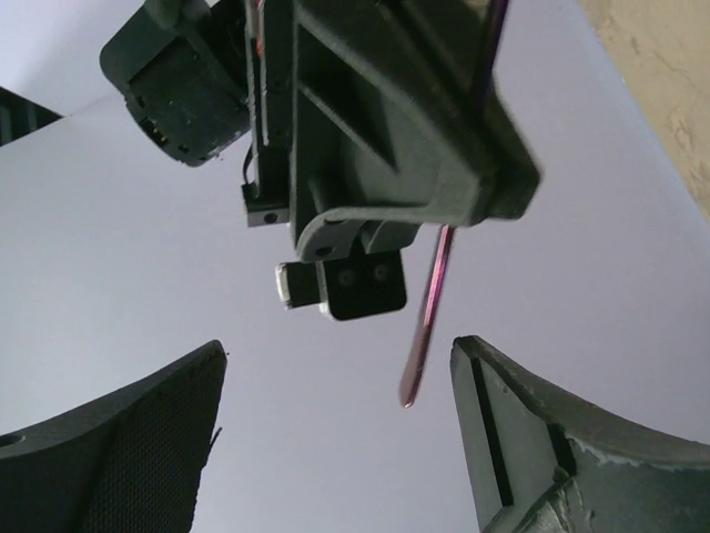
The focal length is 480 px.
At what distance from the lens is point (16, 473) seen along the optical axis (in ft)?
0.212

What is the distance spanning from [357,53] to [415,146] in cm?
2.5

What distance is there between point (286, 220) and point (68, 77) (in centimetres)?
90.8

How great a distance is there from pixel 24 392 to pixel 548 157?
93.1cm

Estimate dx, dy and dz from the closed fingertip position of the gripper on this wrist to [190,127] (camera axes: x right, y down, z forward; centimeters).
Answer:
(-7.6, -9.3, 8.3)

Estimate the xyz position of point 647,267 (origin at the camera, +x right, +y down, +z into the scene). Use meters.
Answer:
(0.382, 0.001, 0.606)

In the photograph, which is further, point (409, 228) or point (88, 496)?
point (409, 228)

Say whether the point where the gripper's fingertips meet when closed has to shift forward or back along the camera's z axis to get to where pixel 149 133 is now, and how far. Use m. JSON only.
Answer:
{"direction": "forward", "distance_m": 0.085}

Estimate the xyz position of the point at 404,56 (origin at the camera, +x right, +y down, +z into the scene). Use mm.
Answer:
(11, -46, 105)

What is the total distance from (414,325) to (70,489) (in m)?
0.600

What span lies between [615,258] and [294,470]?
1.716ft

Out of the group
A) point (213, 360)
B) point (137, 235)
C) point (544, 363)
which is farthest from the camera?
point (137, 235)

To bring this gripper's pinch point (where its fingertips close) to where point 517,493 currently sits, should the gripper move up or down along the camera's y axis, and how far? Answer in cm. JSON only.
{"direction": "down", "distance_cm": 2.5}

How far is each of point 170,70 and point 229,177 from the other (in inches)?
23.33

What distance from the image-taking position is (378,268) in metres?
0.238

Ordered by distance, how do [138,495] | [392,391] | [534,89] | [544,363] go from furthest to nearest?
[534,89] > [392,391] > [544,363] > [138,495]

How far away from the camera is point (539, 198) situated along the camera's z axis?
661mm

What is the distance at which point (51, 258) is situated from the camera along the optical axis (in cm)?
87.0

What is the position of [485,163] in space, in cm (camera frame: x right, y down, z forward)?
(2.4, -1.9, 8.6)

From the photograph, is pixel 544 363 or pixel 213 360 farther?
pixel 544 363

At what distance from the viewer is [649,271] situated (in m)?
0.603

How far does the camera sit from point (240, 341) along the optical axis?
28.63 inches

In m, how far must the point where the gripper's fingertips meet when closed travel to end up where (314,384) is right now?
0.556

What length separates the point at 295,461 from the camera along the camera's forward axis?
0.666 meters

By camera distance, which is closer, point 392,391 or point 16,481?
point 16,481

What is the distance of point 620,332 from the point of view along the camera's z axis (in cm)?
60.0

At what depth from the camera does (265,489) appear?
26.33 inches
